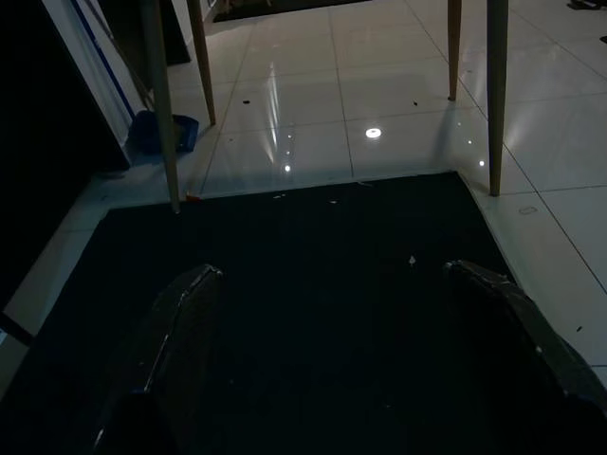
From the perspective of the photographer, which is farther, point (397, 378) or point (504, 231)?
point (504, 231)

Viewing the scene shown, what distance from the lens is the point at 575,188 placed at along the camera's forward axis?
1221 mm

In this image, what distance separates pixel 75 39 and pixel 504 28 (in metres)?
1.378

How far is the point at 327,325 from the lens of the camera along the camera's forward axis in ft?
3.227

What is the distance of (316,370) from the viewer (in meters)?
0.906

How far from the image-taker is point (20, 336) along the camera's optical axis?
1.047 m

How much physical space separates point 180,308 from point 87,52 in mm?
1687

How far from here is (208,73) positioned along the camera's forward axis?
1.628 meters

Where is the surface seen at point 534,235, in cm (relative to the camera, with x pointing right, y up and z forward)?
(64.8, -2.9, 110.5)

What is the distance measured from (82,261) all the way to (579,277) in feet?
4.771

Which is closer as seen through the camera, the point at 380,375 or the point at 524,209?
the point at 380,375

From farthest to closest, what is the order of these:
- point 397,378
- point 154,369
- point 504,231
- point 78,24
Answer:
point 78,24 > point 504,231 > point 397,378 > point 154,369

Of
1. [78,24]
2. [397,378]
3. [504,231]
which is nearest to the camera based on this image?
[397,378]

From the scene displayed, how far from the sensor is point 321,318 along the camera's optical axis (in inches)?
39.44

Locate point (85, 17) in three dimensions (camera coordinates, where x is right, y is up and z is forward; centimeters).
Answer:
(-80.7, 75.8, 141.8)

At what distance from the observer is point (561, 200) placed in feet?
3.906

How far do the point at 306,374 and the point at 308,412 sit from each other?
85 millimetres

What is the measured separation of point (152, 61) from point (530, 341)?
3.996 ft

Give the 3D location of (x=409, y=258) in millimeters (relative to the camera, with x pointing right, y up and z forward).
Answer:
(290, -94, 1105)

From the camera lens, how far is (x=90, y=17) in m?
1.449

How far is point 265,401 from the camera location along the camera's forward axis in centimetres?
87.2

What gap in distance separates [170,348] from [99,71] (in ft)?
5.626

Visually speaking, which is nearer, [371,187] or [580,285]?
[580,285]
